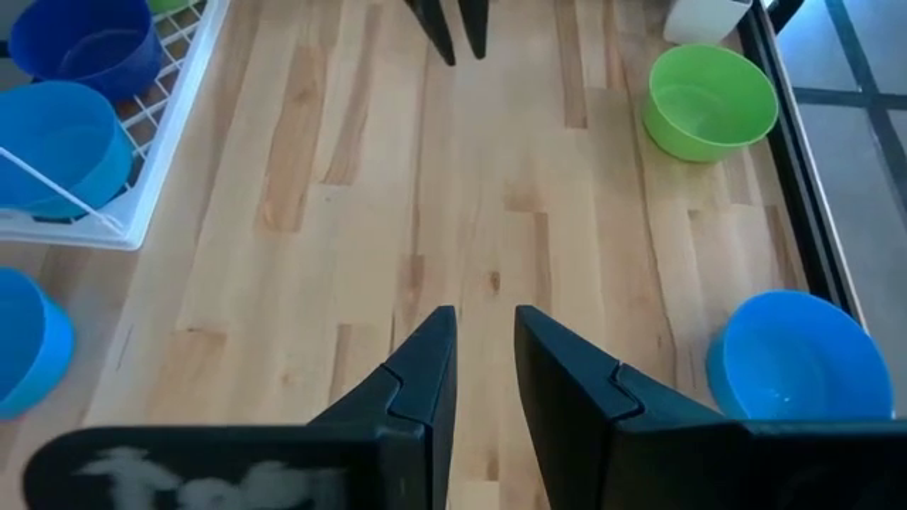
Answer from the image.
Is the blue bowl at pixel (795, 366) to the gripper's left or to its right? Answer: Right.
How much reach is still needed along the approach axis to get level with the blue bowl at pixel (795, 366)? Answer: 219 mm.
